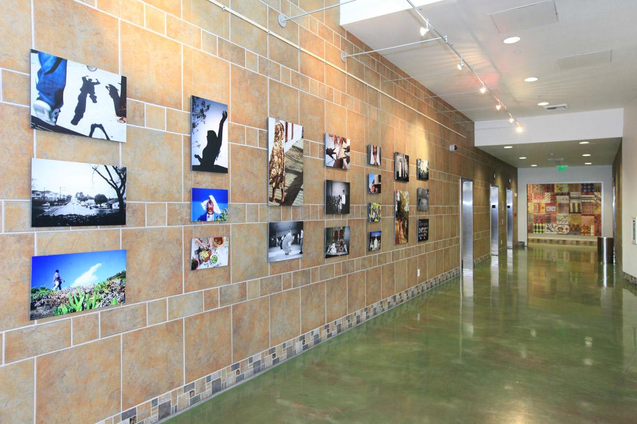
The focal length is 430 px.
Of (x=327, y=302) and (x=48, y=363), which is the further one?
(x=327, y=302)

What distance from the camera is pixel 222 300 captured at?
3.98 metres

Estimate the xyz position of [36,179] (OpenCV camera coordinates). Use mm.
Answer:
(-1727, -197, 2648)

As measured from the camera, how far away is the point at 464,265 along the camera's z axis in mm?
12141

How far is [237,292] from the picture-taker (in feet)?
13.6

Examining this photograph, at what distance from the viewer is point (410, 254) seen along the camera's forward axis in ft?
26.4

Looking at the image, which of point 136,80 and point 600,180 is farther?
point 600,180

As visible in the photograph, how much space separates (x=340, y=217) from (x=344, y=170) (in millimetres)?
645

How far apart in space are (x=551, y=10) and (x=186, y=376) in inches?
226

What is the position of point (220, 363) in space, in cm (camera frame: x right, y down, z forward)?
(-90, 139, 397)

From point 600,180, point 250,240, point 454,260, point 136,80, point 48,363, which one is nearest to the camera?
point 48,363

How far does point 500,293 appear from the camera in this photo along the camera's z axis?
8.62 metres

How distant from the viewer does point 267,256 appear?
14.8 ft

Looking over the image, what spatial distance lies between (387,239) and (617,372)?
3.51 m

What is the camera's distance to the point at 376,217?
6.71 m

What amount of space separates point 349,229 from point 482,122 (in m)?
8.28

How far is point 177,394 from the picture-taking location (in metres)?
3.57

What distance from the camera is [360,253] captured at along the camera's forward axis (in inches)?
250

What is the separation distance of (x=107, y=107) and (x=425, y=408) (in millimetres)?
3452

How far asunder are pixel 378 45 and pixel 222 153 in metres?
3.76

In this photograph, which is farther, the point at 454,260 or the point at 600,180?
the point at 600,180

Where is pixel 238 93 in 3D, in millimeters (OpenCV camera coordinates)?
(-771, -1137, 4148)

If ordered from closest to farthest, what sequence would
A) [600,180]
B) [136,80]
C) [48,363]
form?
[48,363] → [136,80] → [600,180]
